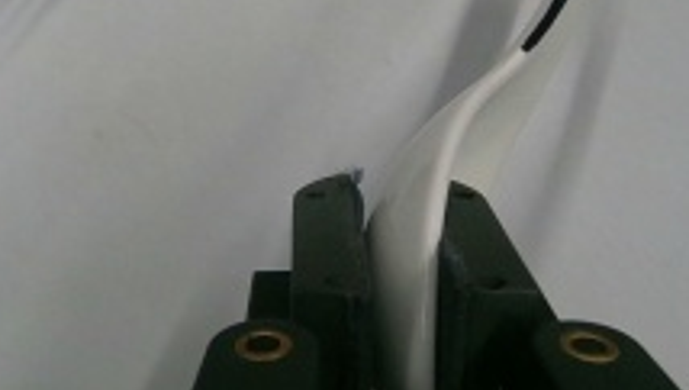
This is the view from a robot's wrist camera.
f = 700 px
1. Determine the distance from pixel [423, 11] to pixel [468, 53]. [centimetres] Just the number.
1.6
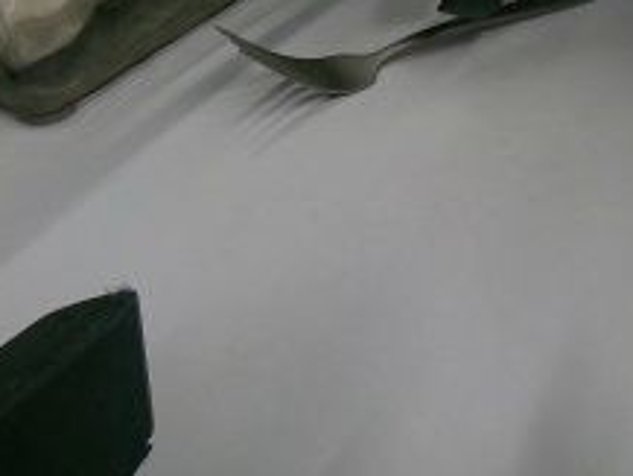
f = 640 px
2. Determine the distance from pixel [395, 366] to the fork seen at [366, 62]. [centimetres] Just the number.
13.2
